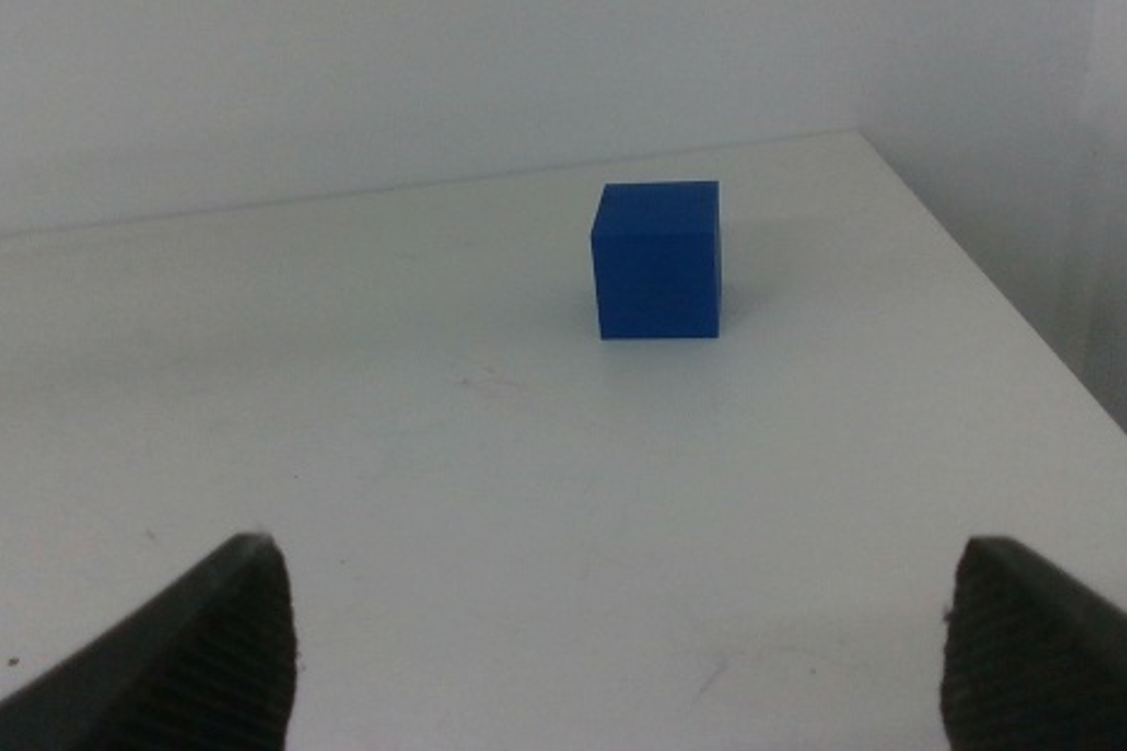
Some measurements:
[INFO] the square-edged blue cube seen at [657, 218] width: 5.0 centimeters
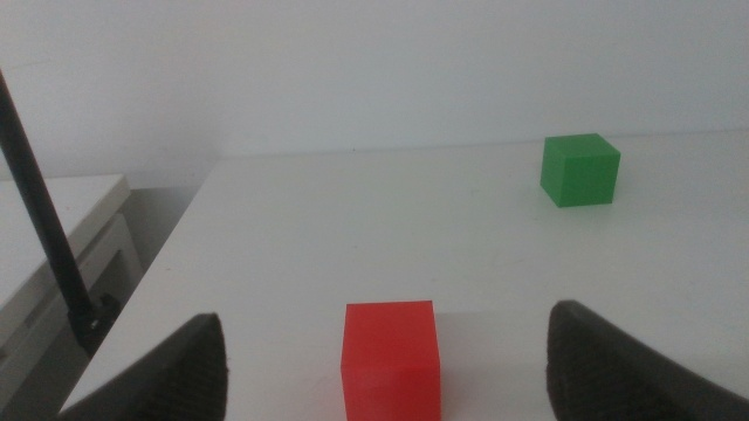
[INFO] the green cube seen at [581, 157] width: 7.1 centimeters
